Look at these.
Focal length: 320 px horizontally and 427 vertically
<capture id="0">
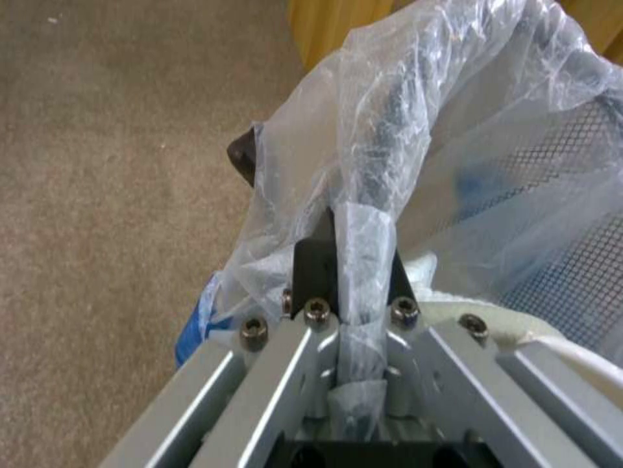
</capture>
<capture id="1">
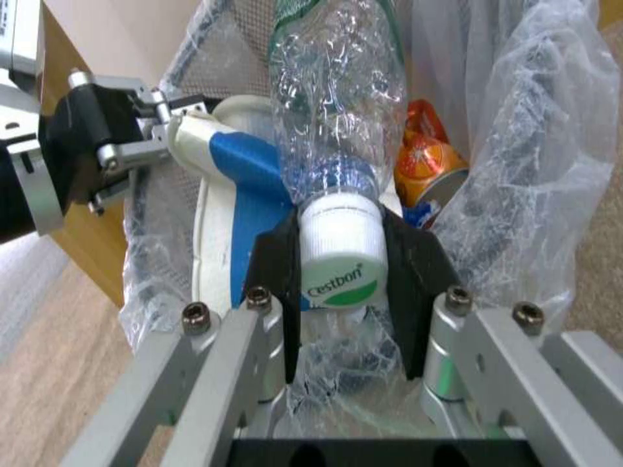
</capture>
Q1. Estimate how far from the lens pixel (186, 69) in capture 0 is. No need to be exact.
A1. It's about 0.63 meters away.

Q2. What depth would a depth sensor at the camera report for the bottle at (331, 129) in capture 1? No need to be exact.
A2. Roughly 0.12 meters.

